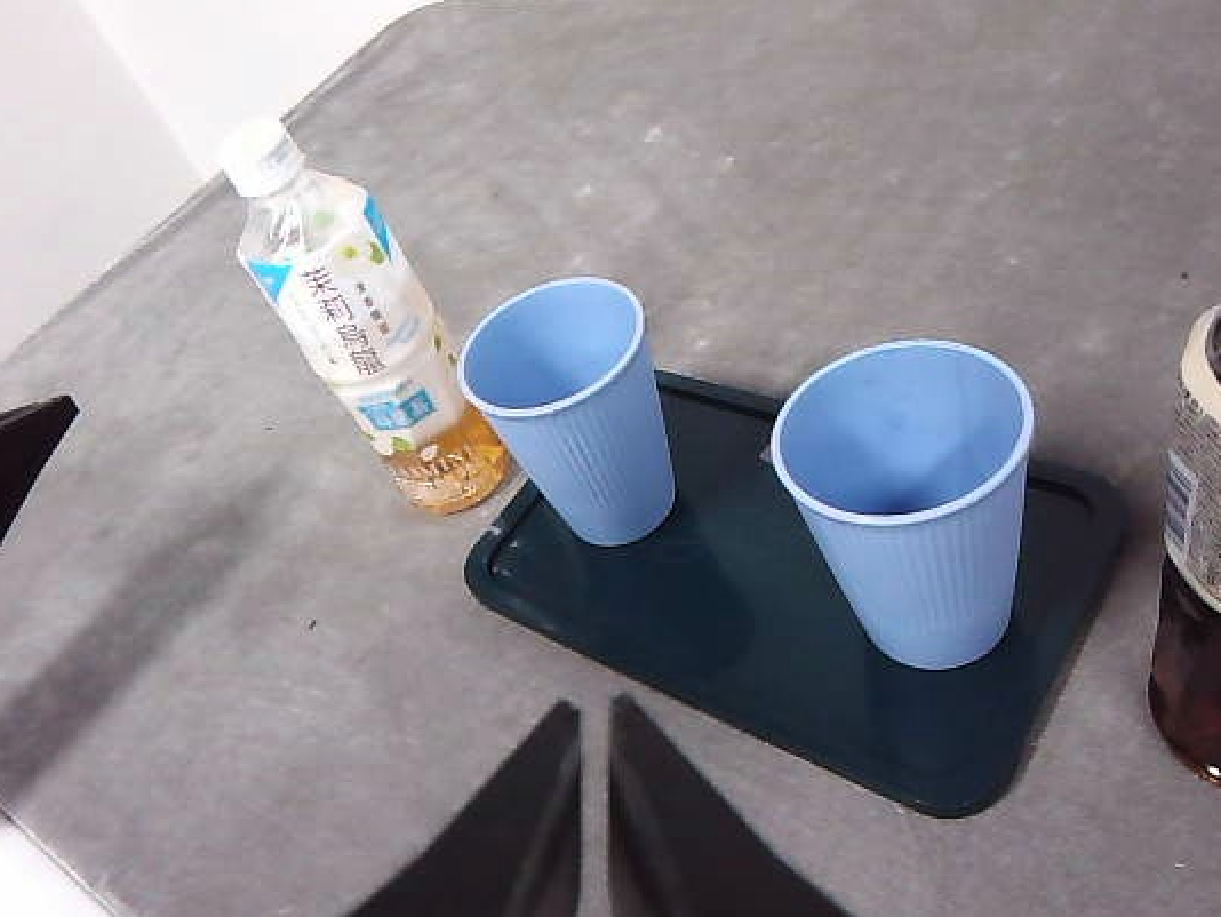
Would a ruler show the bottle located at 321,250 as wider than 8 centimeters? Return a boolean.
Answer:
false
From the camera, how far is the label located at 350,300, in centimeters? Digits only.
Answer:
43.7
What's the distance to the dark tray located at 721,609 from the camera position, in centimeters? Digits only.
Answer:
44.5
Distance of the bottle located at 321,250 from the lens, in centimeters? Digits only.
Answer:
42.3
